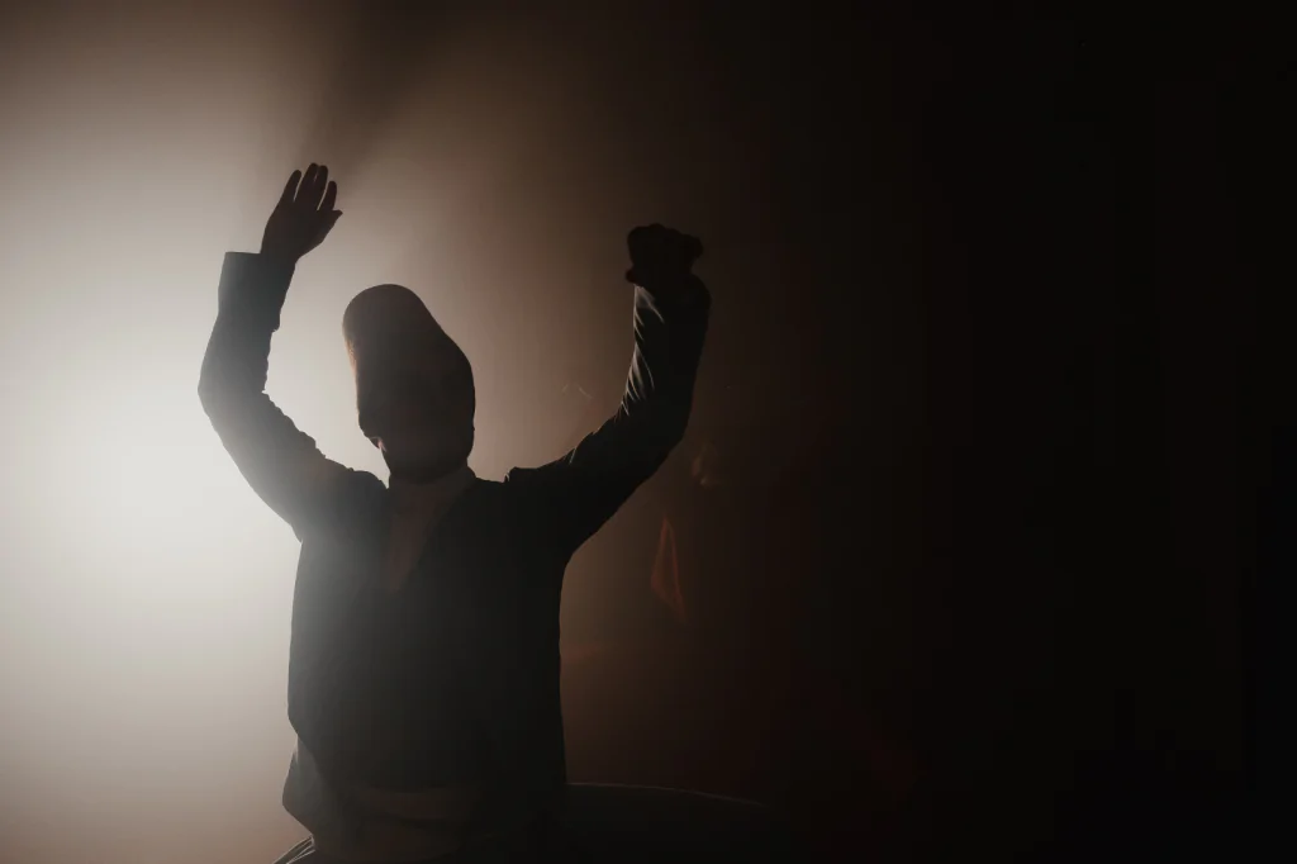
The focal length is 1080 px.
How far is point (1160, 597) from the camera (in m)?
1.87
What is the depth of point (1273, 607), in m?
1.79
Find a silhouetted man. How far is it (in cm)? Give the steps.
Location: (432, 554)
Edge pixels: (323, 170), (417, 860)
Size in pixels = √((417 - 323)² + (860 - 170)²) = 696 px
Actual size ≈ 111.0 cm
Distance = focal length × actual size / size in pixels = 1080 × 111.0 / 696 = 172.2 cm
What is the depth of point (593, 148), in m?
2.27
